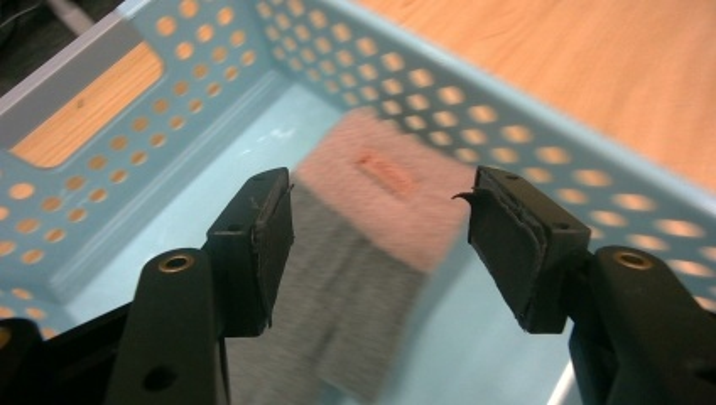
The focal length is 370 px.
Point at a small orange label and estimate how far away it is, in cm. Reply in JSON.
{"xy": [384, 171], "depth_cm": 17.6}
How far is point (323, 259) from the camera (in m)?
0.175
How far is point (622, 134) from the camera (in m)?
0.211
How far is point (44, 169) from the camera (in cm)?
17.5
